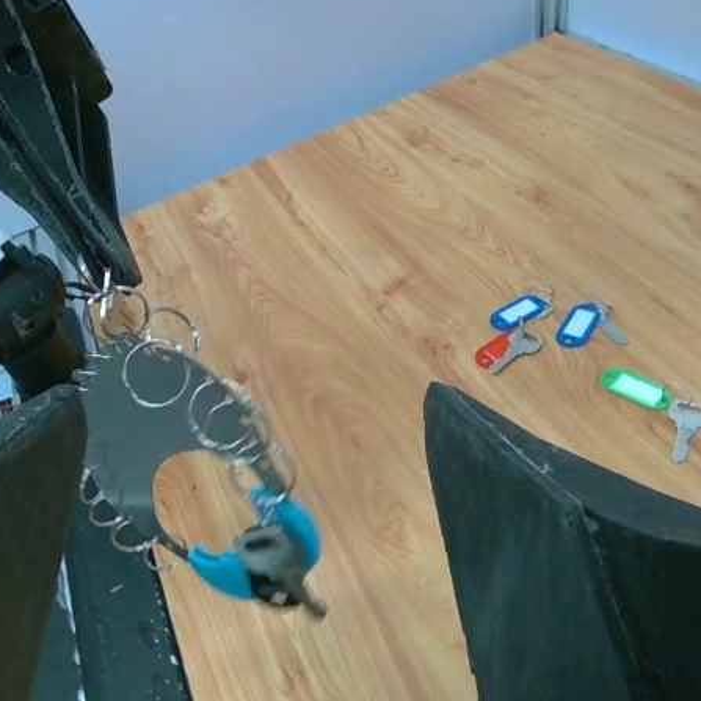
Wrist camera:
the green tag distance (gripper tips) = 43.4cm
